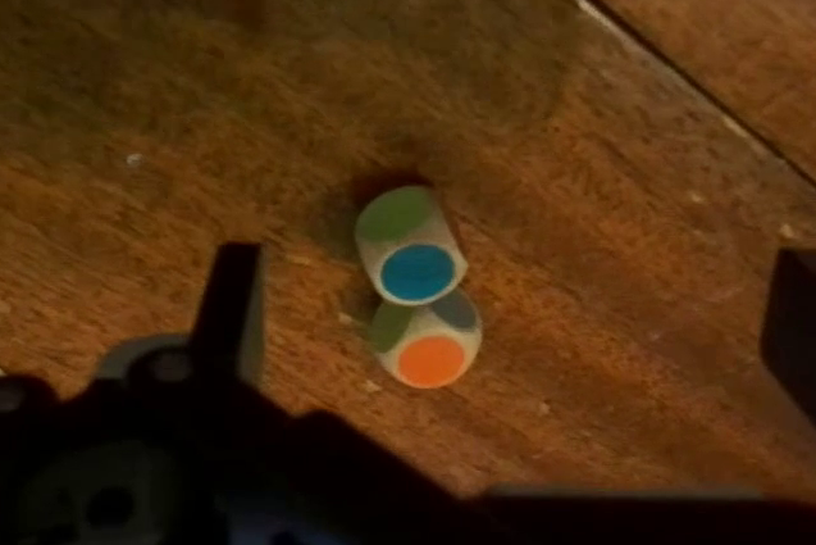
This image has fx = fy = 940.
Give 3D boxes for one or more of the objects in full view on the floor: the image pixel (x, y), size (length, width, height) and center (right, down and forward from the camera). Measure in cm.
1. wooden dice: [409, 250], [2.0, 2.0, 2.0], [0.0, -0.8, 21.2] cm

